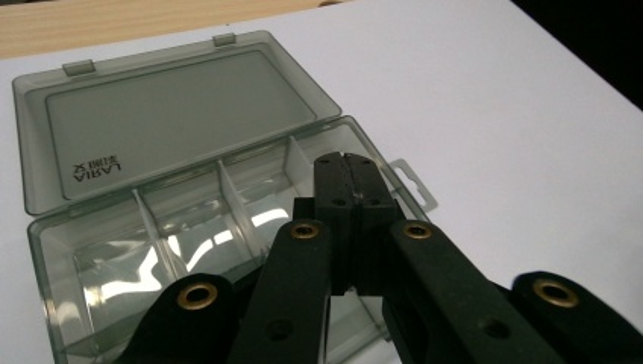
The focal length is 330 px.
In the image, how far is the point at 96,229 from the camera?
0.644 feet

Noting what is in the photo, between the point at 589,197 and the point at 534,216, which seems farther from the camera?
the point at 589,197

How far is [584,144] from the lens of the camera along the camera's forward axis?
0.33m

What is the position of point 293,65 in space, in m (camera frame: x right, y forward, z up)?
(-0.023, 0.280, 0.099)

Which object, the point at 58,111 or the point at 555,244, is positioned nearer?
the point at 58,111

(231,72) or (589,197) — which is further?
(589,197)

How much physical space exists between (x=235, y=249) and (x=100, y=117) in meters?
0.14

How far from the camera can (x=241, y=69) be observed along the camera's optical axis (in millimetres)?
278

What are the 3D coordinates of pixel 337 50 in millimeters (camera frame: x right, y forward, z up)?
(17, 325, 130)

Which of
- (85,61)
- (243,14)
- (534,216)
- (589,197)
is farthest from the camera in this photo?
(243,14)

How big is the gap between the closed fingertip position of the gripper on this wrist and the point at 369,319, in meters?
0.12

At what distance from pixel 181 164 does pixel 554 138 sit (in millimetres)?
345

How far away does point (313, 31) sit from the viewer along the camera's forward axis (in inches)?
13.12

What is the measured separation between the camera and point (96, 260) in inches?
7.45

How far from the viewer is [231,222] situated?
21.7cm

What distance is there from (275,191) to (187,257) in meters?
0.07

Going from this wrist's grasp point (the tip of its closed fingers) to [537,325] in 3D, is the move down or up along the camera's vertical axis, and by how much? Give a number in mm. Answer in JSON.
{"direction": "down", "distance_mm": 18}

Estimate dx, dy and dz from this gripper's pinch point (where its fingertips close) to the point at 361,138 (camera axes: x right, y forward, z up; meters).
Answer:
(0.018, 0.114, 0.036)

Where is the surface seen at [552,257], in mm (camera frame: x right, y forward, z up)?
(182, 255, -59)

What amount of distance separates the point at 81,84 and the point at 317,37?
0.21m

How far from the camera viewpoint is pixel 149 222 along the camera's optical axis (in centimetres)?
17.4

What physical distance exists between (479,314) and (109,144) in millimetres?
238

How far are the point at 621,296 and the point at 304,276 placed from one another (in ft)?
1.01

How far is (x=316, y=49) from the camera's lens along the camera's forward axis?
32.0 centimetres

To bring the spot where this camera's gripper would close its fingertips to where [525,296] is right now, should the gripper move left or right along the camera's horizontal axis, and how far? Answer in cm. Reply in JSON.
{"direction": "right", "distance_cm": 2.6}

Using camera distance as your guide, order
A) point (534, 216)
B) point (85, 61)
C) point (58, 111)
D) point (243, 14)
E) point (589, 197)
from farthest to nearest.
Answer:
point (243, 14)
point (589, 197)
point (534, 216)
point (85, 61)
point (58, 111)

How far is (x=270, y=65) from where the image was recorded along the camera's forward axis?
28.3cm
